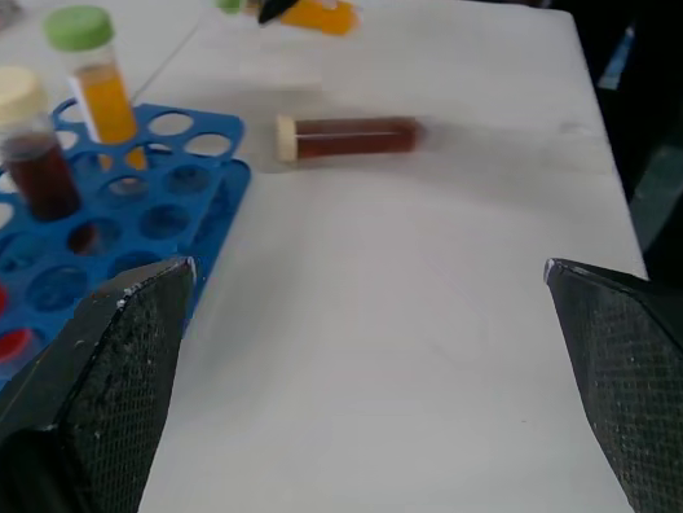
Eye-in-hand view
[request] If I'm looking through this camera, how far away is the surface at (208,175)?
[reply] 30.2 centimetres
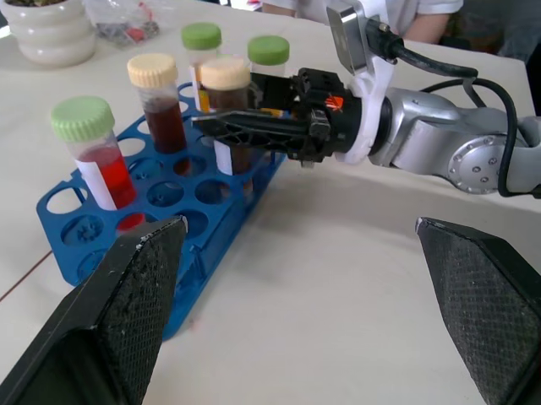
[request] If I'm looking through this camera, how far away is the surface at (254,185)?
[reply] 28.9 centimetres
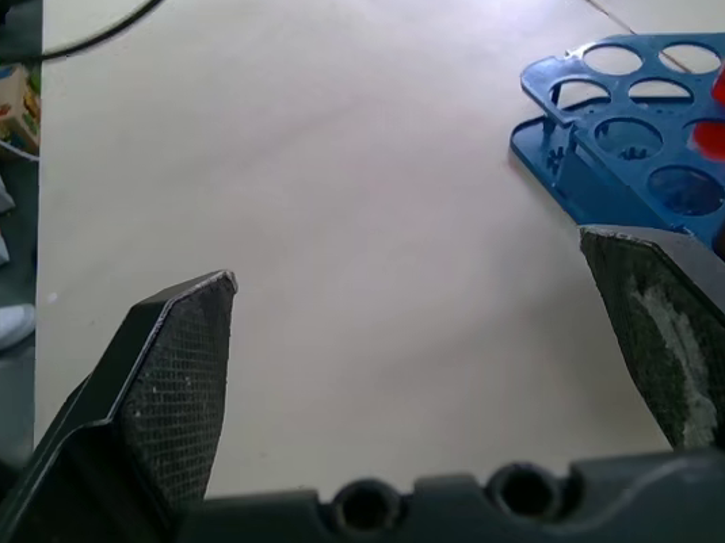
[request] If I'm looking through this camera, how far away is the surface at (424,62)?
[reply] 36.1 centimetres
